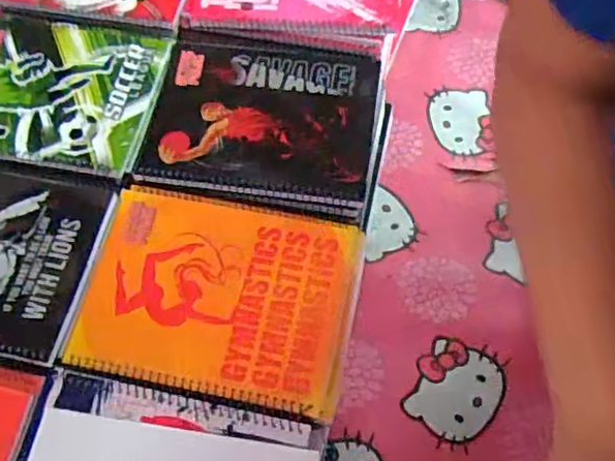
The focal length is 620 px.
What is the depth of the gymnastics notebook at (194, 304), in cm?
48.7
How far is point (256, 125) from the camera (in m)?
0.553
